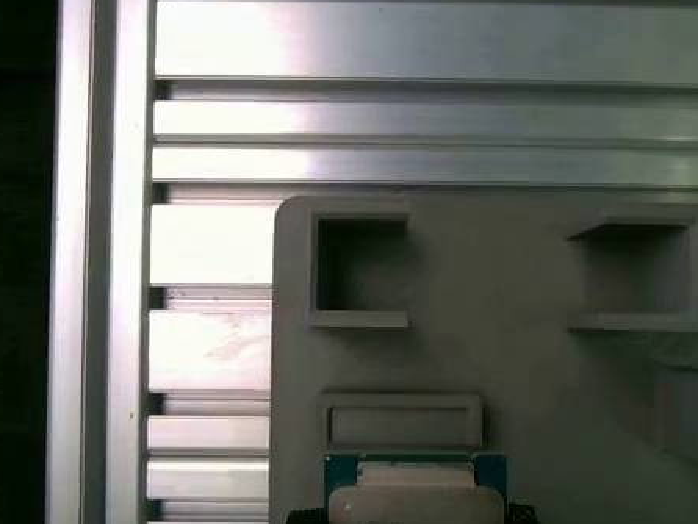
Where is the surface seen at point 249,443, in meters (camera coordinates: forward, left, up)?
(0.232, 0.037, -0.068)

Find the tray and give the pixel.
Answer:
(582, 424)

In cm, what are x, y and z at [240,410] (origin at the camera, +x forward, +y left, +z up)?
(23.4, 4.1, -5.6)

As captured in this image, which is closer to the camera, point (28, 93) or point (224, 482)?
point (224, 482)

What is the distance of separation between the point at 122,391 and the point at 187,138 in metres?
0.100

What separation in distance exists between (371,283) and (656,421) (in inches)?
4.59

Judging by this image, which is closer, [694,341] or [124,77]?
[694,341]

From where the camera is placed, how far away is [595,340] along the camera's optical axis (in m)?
0.224

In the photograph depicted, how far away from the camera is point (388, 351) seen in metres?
0.227

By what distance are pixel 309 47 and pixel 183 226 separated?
8.4 centimetres

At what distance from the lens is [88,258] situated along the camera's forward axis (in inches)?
9.42

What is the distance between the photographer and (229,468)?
23.2cm

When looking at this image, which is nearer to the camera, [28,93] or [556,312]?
[556,312]

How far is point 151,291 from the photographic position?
0.785 feet

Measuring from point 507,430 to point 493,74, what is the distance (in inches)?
5.33

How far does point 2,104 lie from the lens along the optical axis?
109.7 centimetres

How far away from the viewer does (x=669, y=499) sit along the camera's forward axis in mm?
219

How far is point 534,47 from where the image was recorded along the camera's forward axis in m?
0.240
